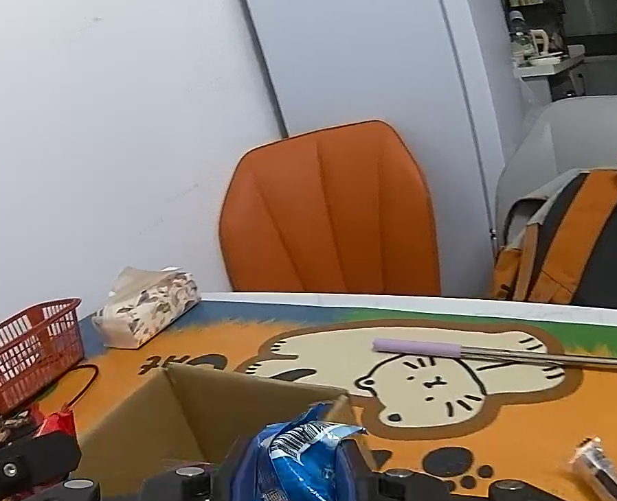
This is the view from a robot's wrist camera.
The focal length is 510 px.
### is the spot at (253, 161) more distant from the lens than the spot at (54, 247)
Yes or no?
Yes

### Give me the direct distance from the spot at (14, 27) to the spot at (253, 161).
About 0.620 meters

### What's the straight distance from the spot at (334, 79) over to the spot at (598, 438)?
About 1.030 meters

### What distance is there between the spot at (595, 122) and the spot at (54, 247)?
About 0.967 meters

